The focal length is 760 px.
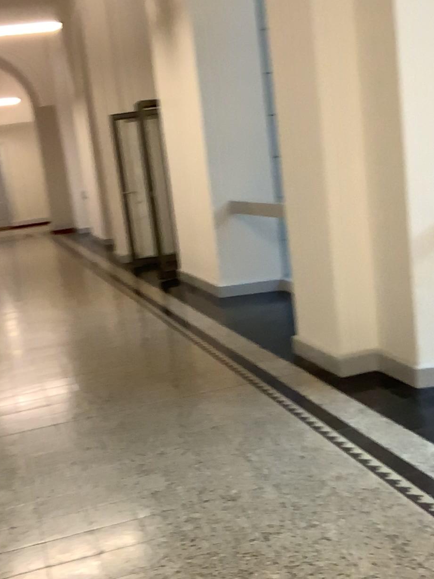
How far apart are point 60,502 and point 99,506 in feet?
0.67

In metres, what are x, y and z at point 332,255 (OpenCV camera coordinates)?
(0.69, -0.20, 4.61)

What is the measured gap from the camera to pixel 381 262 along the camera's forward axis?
14.7 feet

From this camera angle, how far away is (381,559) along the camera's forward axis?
261 centimetres

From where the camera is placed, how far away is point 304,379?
4.70 m

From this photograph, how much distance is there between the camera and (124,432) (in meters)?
4.12

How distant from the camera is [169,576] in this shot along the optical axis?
2643 millimetres

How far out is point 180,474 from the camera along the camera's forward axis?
3494 millimetres

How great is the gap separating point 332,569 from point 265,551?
0.27 meters

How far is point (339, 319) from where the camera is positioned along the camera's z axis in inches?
185

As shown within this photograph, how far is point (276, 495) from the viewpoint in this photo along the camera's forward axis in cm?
318

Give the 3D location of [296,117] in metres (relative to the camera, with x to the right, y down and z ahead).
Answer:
(0.49, -1.05, 4.69)

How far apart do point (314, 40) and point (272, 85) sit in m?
0.63

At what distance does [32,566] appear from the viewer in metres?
2.81

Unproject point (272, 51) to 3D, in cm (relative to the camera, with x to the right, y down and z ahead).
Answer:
(35, -150, 485)
